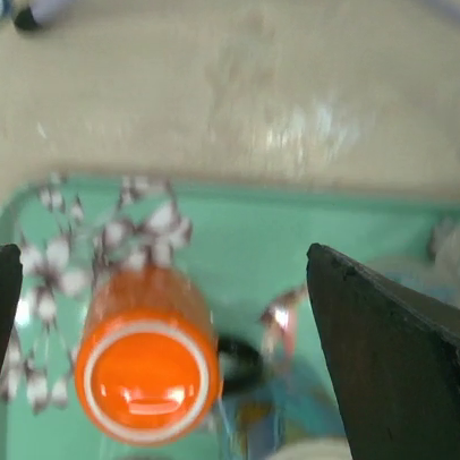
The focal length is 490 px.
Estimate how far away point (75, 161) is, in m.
0.347
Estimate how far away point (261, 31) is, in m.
0.342
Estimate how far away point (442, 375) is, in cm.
7.5
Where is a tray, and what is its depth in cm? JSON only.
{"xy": [244, 228], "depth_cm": 35.3}
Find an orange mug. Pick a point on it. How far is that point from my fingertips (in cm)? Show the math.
Where the fingertips would meet: at (161, 282), depth ≈ 14.8 cm
Orange mug: at (146, 363), depth ≈ 27.2 cm
Forward = object depth - fingertip depth = 27.2 - 14.8 = 12.4 cm
Right of the fingertips ≈ -1.0 cm
Down from the fingertips ≈ 6.7 cm
Distance = √(forward² + right² + down²) = √(12.4² + (-1.0)² + 6.7²) = 14.1 cm
